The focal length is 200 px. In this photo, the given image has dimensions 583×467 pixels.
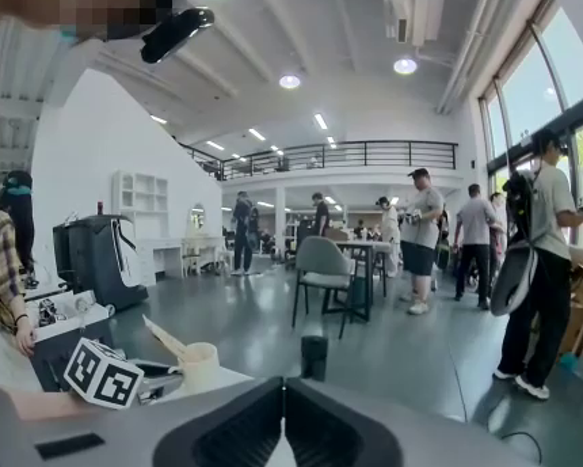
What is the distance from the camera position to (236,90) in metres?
6.828

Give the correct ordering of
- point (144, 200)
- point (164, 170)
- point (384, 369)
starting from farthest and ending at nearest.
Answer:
1. point (164, 170)
2. point (144, 200)
3. point (384, 369)

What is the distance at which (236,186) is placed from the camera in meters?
6.748

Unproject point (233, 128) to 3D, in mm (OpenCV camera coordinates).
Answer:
(-2123, -4024, 7448)

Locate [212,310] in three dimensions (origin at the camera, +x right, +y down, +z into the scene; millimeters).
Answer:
(-862, 802, 1998)

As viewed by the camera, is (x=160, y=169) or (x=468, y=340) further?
(x=160, y=169)

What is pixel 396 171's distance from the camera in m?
5.511

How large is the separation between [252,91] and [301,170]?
3.660 meters

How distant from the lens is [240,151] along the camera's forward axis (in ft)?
28.648

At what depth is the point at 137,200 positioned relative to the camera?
2970 mm

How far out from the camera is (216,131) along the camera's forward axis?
7.610 meters

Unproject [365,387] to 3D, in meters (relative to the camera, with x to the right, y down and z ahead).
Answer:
(0.421, 0.831, 0.887)

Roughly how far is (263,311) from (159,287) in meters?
1.928

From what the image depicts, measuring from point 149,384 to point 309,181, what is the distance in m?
6.311

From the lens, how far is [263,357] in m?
1.186

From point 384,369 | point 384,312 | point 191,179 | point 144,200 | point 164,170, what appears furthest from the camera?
point 191,179

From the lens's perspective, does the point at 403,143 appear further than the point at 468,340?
Yes

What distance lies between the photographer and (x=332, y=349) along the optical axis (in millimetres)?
1297

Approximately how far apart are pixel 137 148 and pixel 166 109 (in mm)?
5052

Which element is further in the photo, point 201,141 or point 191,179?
point 201,141

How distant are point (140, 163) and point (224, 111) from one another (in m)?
5.343

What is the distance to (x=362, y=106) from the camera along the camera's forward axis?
6125 mm

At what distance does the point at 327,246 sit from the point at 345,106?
21.761 feet
